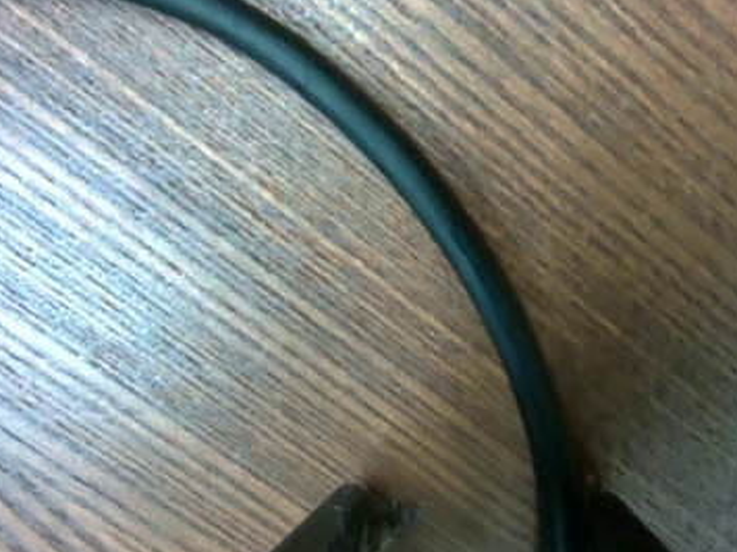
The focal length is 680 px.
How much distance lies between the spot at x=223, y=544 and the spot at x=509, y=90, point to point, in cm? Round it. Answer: 8 cm
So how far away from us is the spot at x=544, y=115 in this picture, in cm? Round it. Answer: 8 cm
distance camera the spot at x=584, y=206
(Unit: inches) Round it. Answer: 3 in
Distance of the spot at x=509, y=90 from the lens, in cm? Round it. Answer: 8 cm
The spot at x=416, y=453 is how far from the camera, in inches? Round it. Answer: 4 in
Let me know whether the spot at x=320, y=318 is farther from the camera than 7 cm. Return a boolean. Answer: True
